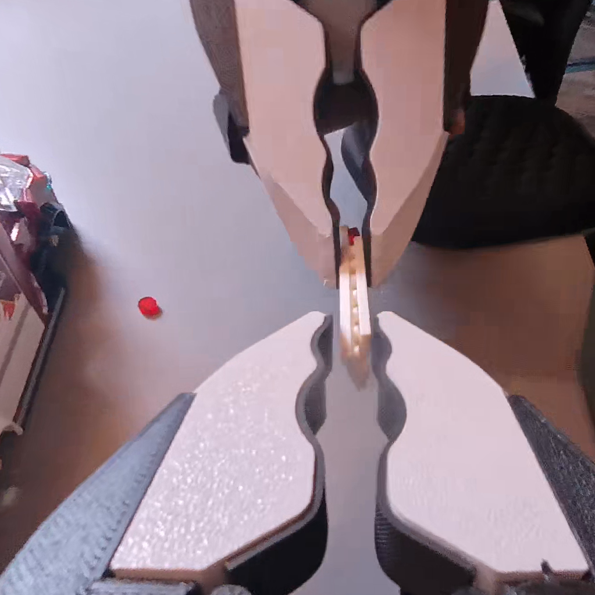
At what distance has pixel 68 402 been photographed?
0.187 meters

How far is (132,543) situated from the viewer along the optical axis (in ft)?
0.217

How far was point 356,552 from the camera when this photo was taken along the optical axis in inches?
6.07

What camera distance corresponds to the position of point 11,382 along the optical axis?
172mm

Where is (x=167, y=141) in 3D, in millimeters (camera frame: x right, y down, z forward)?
(-73, -88, 299)

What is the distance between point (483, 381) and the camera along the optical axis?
9.4 centimetres

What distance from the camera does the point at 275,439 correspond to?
8.3 centimetres

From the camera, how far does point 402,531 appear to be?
0.064 metres

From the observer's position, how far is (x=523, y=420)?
0.270ft

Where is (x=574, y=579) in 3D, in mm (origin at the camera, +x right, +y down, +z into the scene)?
(37, 38, 55)

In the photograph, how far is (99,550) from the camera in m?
0.066

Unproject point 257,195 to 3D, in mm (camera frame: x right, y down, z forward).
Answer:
(-19, -54, 276)
